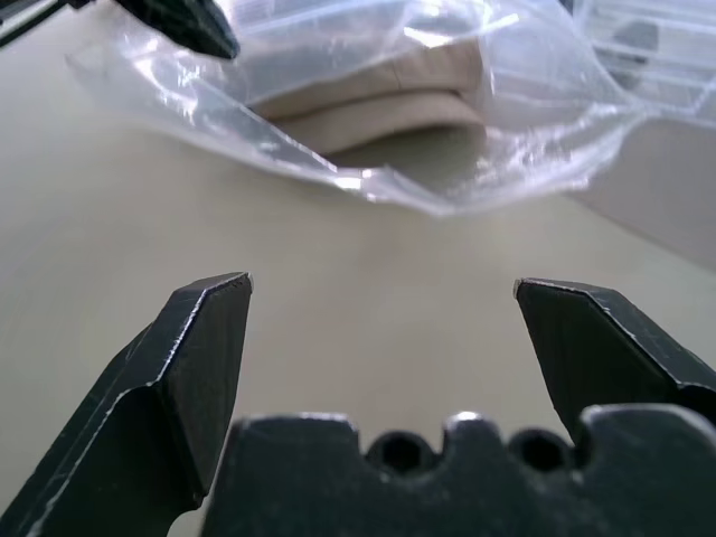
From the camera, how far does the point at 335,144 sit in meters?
0.256

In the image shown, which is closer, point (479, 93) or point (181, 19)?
point (181, 19)

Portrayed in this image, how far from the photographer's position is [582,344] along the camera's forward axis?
7.6 cm

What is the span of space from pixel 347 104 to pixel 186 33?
0.092 m

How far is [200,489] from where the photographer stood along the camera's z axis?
0.065 metres

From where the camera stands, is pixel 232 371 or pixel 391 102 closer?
pixel 232 371

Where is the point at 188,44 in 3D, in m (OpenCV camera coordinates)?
(-0.078, -0.107, 0.209)

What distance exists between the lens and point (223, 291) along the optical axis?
0.082m

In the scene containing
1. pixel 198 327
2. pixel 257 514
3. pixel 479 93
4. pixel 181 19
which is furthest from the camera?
pixel 479 93

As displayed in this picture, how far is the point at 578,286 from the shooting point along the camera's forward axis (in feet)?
0.264

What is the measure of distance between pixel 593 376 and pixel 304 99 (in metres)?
0.224

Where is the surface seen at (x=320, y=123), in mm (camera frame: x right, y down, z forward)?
(-19, -84, 258)

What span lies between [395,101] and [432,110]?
0.072 ft

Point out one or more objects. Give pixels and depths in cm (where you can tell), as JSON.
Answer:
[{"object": "bag", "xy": [470, 168]}, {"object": "cap", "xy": [380, 99], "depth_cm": 25.6}]

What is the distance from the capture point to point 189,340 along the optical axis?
0.065 metres

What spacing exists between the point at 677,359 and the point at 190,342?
69 mm

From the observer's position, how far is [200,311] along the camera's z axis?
71mm

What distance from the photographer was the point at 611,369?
6.9 cm
